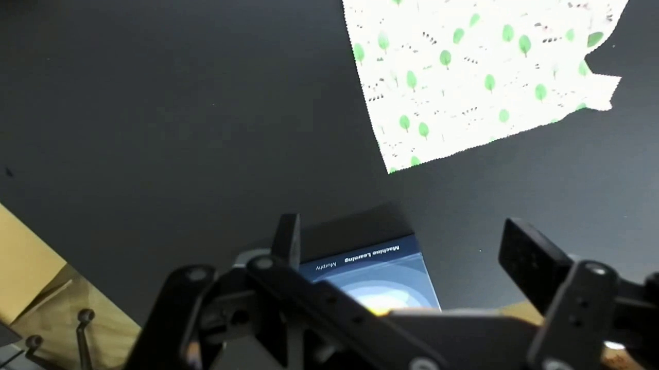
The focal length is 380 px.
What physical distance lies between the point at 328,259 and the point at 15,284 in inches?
43.52

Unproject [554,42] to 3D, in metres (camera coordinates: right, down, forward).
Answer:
(0.223, -0.144, 0.377)

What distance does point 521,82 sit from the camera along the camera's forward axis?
1.316ft

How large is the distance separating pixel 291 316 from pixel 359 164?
37.3 centimetres

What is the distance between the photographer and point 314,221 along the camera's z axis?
50.8 cm

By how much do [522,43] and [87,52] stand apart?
1.470 ft

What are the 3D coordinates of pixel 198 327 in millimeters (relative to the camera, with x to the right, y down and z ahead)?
(-32, 34, 92)

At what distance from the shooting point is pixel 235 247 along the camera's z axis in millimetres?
535

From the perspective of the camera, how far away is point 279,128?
0.437m

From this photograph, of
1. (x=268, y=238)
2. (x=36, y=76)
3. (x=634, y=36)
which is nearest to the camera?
(x=634, y=36)

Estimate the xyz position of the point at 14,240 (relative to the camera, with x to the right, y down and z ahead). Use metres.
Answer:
(-0.950, 0.161, 1.134)

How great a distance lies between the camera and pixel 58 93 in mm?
420

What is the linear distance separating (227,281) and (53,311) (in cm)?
213.9

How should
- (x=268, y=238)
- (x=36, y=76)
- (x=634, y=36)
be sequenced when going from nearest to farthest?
(x=634, y=36)
(x=36, y=76)
(x=268, y=238)

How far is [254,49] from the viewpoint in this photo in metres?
0.391

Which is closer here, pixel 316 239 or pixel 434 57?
pixel 434 57

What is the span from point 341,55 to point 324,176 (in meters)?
0.147

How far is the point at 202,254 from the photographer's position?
1.779 ft

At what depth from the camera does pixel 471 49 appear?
38.3cm

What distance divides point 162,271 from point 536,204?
1.742 feet

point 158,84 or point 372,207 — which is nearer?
point 158,84

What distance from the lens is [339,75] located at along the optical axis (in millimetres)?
404

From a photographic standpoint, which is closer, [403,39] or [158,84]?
[403,39]
